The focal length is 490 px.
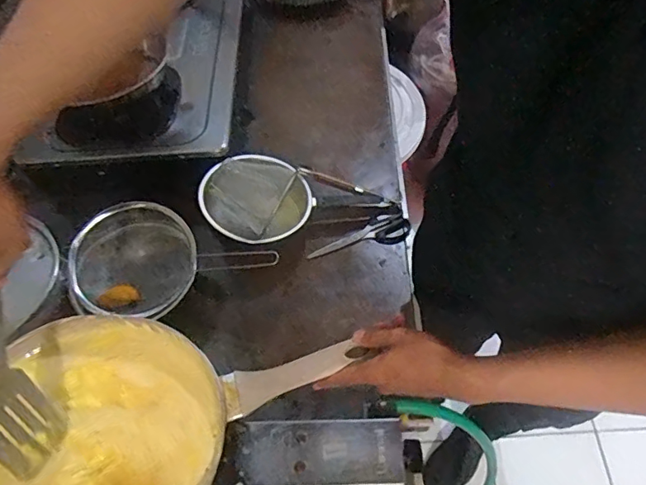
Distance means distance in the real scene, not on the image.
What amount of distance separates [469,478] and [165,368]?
938 millimetres

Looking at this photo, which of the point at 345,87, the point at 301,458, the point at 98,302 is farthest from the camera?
the point at 345,87

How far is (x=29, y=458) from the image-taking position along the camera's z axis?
52.3cm

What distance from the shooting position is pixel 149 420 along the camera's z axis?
582mm

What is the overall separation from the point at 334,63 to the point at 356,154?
12.23 inches

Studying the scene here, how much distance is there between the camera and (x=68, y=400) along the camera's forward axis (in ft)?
1.956

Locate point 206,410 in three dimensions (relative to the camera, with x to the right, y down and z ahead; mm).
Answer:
(-132, 192, 574)

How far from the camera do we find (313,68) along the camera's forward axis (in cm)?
118.3

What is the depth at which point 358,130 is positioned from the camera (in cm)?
115.8

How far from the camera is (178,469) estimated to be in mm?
545

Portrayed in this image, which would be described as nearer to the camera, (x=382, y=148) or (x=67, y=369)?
(x=67, y=369)

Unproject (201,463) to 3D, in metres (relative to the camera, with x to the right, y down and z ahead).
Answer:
(-0.130, 0.238, 0.541)

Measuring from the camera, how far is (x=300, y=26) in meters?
1.242

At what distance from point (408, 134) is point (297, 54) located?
38.7cm

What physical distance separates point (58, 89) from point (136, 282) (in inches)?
18.75

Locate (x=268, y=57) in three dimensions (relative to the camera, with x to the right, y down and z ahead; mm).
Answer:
(-130, -445, 1181)

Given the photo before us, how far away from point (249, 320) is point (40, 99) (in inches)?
21.12

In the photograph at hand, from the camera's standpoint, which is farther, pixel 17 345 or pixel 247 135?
pixel 247 135

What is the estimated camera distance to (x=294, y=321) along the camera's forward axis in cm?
84.2

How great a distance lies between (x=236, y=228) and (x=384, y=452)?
1.450 feet

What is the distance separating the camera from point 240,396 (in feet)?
1.799

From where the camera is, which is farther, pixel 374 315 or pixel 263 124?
pixel 263 124

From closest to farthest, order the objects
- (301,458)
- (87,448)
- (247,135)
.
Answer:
1. (87,448)
2. (301,458)
3. (247,135)
